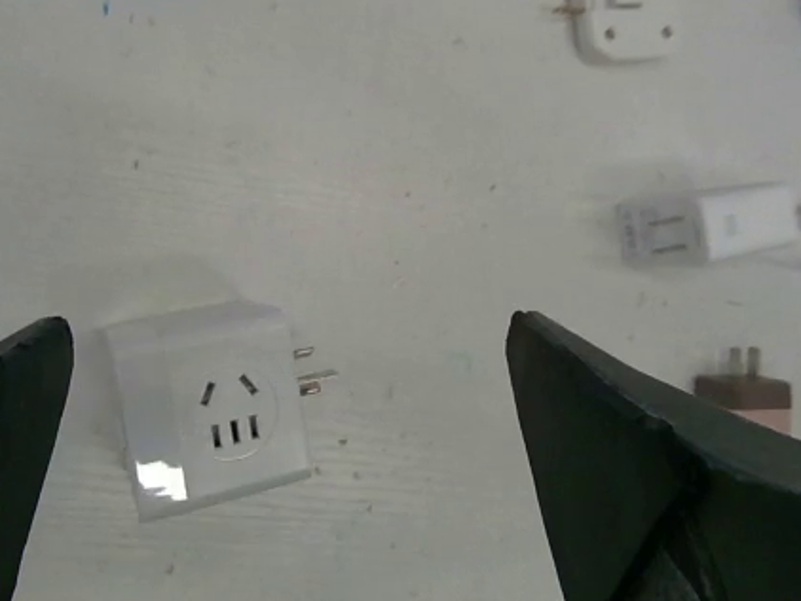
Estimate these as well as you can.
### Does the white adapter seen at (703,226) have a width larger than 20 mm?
yes

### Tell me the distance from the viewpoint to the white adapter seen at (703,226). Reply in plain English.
Maybe 323 mm.

